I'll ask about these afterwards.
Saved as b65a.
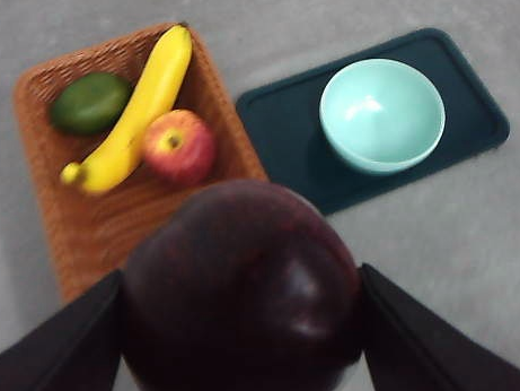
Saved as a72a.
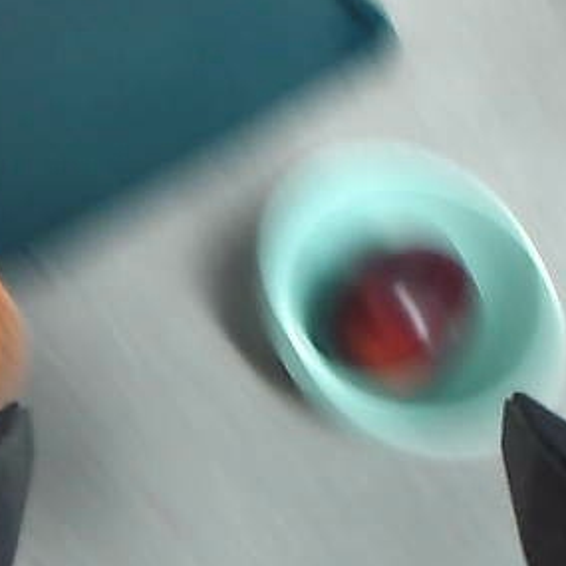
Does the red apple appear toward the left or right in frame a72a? right
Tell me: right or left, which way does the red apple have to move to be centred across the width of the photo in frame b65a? right
